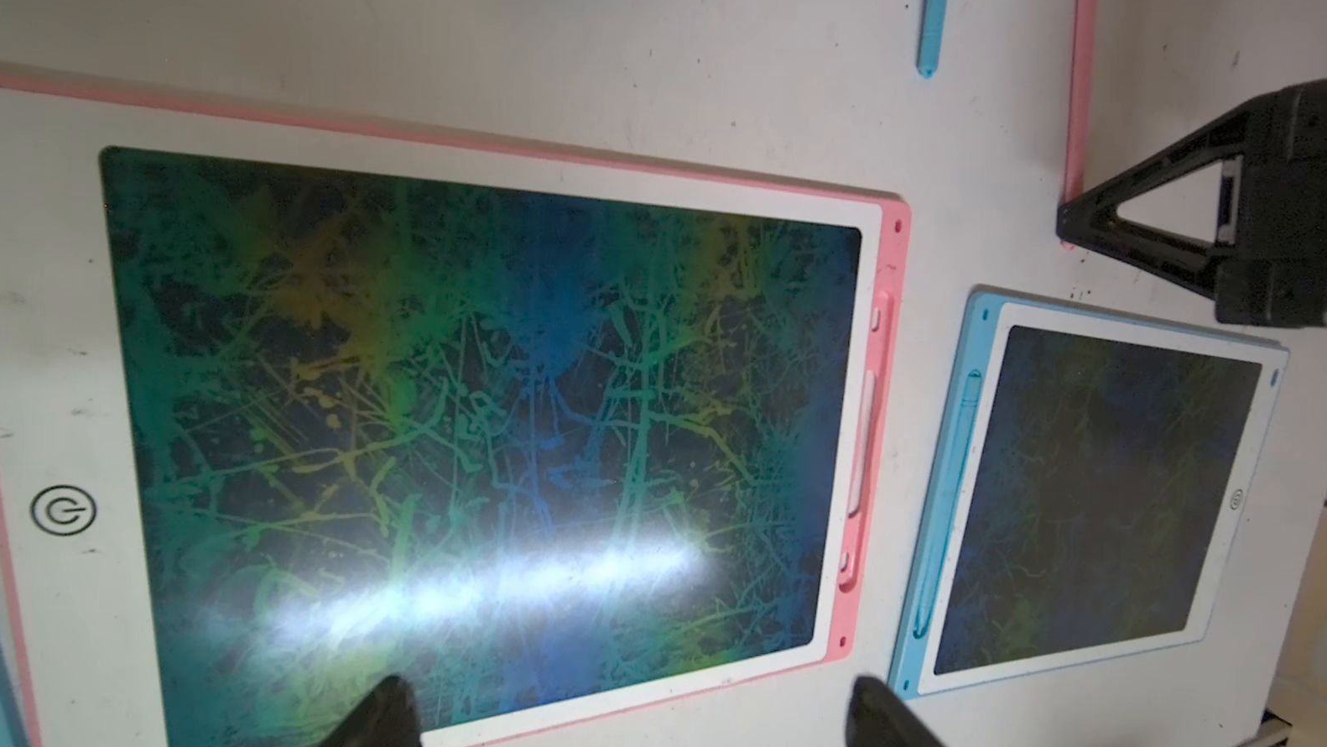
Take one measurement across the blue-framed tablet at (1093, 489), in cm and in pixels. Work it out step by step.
Physical span ≈ 18.9 cm
Edges: (1056, 667), (1129, 319)
Span in pixels = √((1129 - 1056)² + (667 - 319)²) = 356 px
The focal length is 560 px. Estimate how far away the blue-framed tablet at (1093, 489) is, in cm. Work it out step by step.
Distance = focal length · physical span / span in pixels = 560 · 18.9 / 356 = 29.7 cm
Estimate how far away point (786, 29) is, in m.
0.196
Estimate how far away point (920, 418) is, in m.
0.257
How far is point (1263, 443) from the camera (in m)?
0.371
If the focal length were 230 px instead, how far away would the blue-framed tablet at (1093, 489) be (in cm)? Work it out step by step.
Distance = focal length · physical span / span in pixels = 230 · 18.9 / 356 = 12.2 cm
